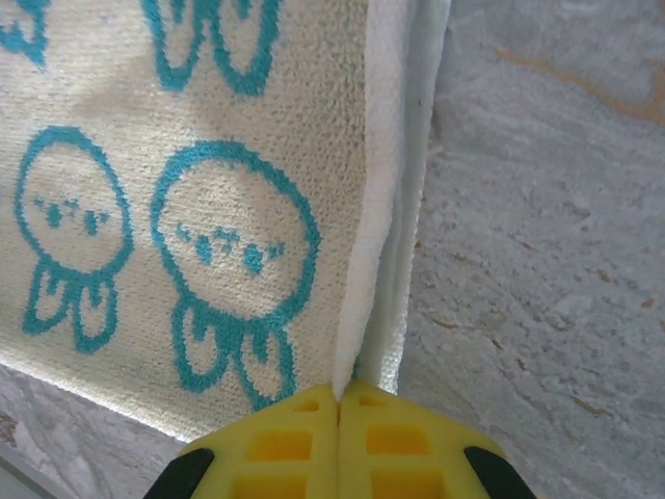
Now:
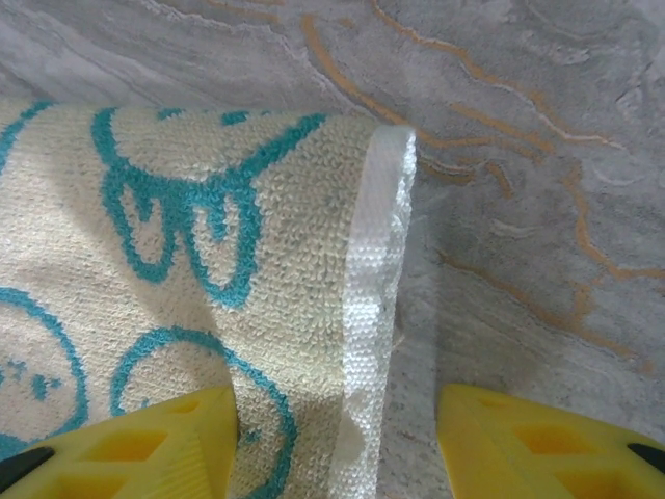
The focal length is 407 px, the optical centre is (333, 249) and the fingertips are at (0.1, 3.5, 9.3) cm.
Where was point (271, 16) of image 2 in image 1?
out of view
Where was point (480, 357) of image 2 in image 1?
[540, 162]
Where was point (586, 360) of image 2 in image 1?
[662, 152]
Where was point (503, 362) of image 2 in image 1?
[566, 165]
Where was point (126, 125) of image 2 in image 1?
out of view
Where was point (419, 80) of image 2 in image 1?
out of view
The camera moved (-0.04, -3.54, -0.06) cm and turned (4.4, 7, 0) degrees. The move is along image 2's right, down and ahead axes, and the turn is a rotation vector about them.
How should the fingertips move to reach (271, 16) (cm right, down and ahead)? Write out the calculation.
Same point in image 1: out of view, so can't triangulate
Estimated depth ~ 9.4 cm
Right of the camera = (x - centre x) * depth / focal length = (271 - 333) * 9.4 / 407 = -1.4 cm
Down from the camera = (y - centre y) * depth / focal length = (16 - 249) * 9.4 / 407 = -5.4 cm
Offset = (right, down, depth) - fingertips = (-1.4, -5.4, 9.4) - (0.1, 3.5, 9.3) = (-1.5, -8.9, 0.1) cm
Between the fingers? no
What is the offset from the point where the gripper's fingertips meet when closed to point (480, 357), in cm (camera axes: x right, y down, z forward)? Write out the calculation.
Same point in image 1: (540, 162)
Lens distortion: small
Without the rotation = (540, 162) rotated by (-4.4, -7, 0) degrees = (479, 198)
Parallax in y = 198 - 357 = -159 px
Pixels from centre = 198 - 249 = -51 px
Depth = (focal length * move down - pixels from centre * move ahead) / parallax = (407 * (-3.54) - (-51) * (-0.06)) / (-159) = (-1440.78 - 3.06) / (-159) = -1443.84 / (-159) = 9.1 cm
Right of the camera = (x - centre x) * depth / focal length = (480 - 333) * 9.1 / 407 = 3.3 cm
Down from the camera = (y - centre y) * depth / focal length = (357 - 249) * 9.1 / 407 = 2.4 cm
Offset = (right, down, depth) - fingertips = (3.3, 2.4, 9.1) - (0.1, 3.5, 9.3) = (3.2, -1.1, -0.2) cm
Between the fingers? maybe
